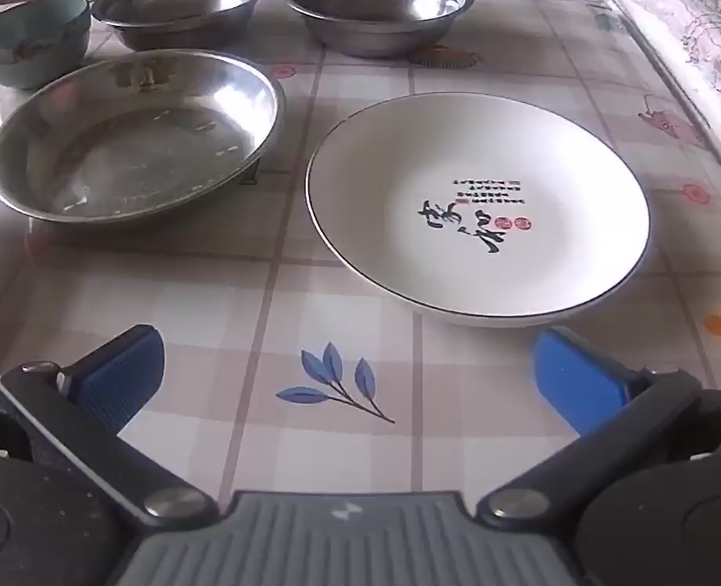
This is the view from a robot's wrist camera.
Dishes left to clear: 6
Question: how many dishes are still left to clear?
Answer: There are 6 dishes left to clear.

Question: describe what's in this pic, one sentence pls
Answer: An open gripper faces a table with a checked cover, holding a white plate with dark and red writing, several shiny metal dishes and a greenish bowl.

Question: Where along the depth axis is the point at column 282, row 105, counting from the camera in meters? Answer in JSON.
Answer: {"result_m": 0.340}

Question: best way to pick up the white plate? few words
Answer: Grip the rim gently, keep it level.

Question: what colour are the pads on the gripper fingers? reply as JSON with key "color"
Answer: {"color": "blue"}

